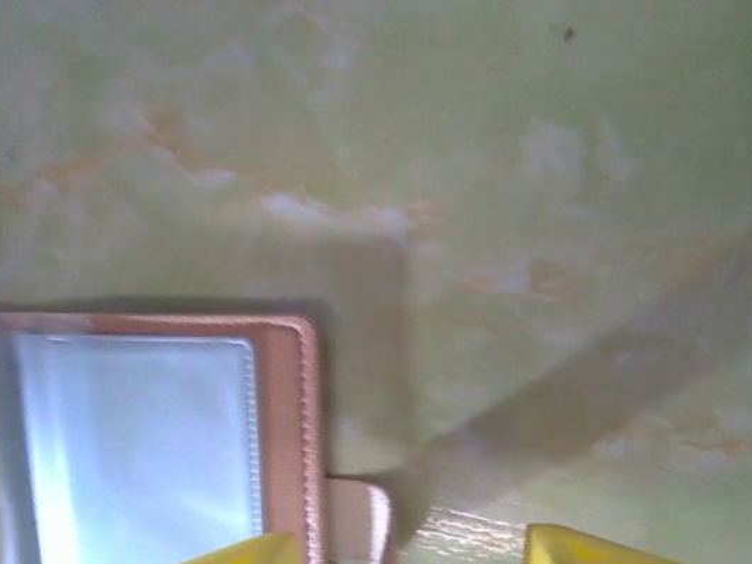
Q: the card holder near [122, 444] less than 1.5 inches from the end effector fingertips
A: No
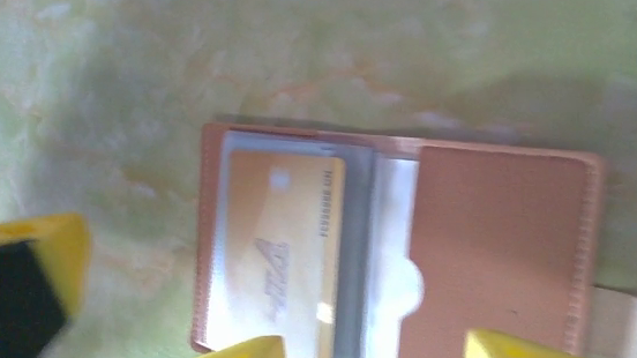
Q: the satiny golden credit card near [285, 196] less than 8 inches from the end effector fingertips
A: Yes
